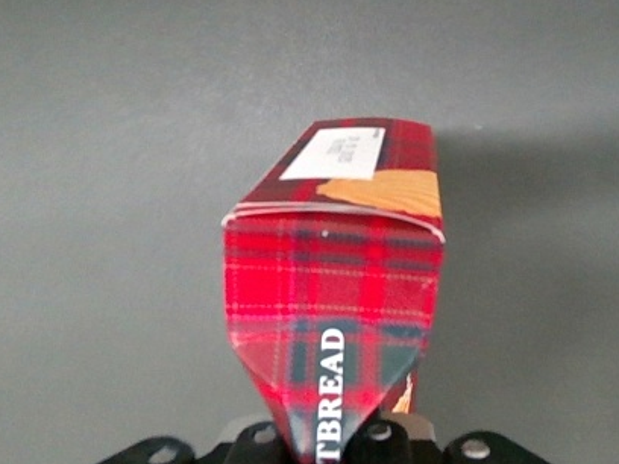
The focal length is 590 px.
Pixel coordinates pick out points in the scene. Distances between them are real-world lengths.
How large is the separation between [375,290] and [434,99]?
0.199 m

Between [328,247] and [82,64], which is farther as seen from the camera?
[82,64]

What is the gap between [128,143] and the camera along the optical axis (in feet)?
1.023

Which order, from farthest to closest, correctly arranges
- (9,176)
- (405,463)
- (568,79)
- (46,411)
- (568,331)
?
(46,411), (9,176), (568,331), (568,79), (405,463)

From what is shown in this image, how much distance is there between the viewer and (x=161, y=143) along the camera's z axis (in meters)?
0.309

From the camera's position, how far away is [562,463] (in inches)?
12.32

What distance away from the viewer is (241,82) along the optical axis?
29.7cm

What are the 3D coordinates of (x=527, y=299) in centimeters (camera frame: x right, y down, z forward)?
(11.3, 3.5, 29.8)

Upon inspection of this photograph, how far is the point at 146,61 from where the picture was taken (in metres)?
0.302

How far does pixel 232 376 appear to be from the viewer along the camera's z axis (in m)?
0.330

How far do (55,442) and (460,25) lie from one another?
31.5 centimetres

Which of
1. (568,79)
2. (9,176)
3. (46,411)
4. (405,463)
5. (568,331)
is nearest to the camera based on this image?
(405,463)

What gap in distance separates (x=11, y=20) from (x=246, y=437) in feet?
0.901

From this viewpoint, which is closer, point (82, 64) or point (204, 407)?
point (82, 64)

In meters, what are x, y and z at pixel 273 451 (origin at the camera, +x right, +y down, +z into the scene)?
(-0.006, 0.042, 0.116)

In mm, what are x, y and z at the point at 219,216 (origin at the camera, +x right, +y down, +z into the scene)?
(-46, -9, 313)

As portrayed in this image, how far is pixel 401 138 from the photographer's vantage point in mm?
158

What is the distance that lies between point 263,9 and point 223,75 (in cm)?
3.8

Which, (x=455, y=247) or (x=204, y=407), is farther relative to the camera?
(x=204, y=407)

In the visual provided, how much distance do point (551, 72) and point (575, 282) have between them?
0.108 metres

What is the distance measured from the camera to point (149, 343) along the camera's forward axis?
0.333 m

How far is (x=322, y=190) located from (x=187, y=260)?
0.215 metres

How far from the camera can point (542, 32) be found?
27.0 cm
